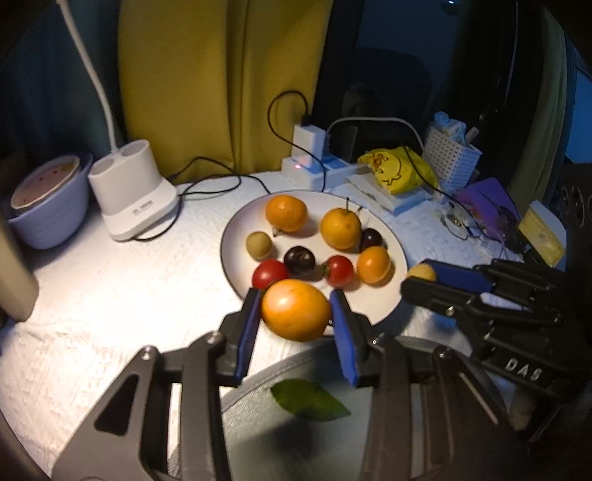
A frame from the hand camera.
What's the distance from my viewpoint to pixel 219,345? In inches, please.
Roughly 2.9 in.

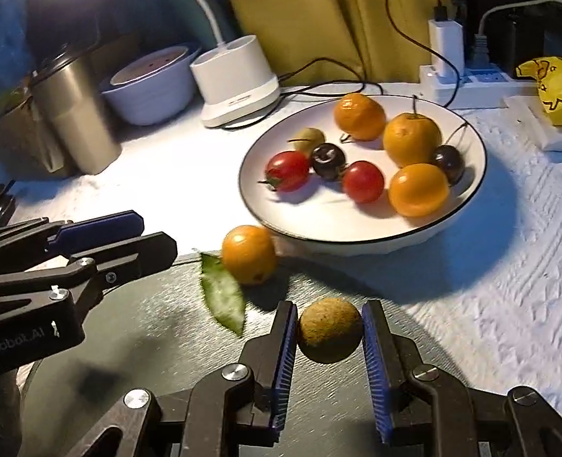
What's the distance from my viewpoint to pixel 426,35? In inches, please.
Roughly 11.3 in.

